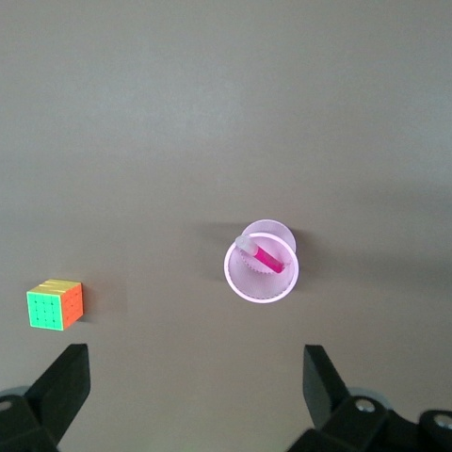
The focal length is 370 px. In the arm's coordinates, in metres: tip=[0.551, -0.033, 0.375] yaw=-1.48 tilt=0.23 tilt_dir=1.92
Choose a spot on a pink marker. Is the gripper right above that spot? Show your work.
Pink marker: at (245, 242)
Going straight down, the gripper lands at: (270, 234)
Offset right in the image ≈ -0.018 m
Offset up in the image ≈ 0.008 m, ignoring height (the point only appears below the landing spot because of the viewpoint)
Image right, in the arm's axes = (cos(yaw), sin(yaw)) = (cos(-1.48), sin(-1.48)) = (0.091, -0.996)
Image up, in the arm's axes = (-sin(yaw), cos(yaw)) = (0.996, 0.091)
Move = offset right * image right + offset up * image up = -0.018 * (0.091, -0.996) + 0.008 * (0.996, 0.091) = (0.006, 0.019) m
Goal = tip + move = (0.551, -0.033) + (0.006, 0.019) = (0.557, -0.014) m
Length of the move = sqrt(0.006^2 + 0.019^2) = 0.01992 m
Lined up (within 0.02 m)? 0.01992 < 0.02, so yes
